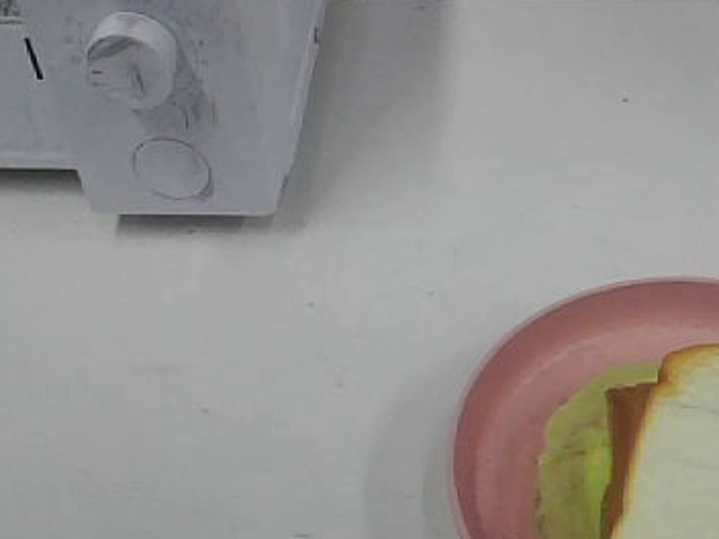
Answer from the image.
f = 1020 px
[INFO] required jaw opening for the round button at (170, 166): 3.5 cm.
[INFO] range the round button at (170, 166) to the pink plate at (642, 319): 23.5 cm.
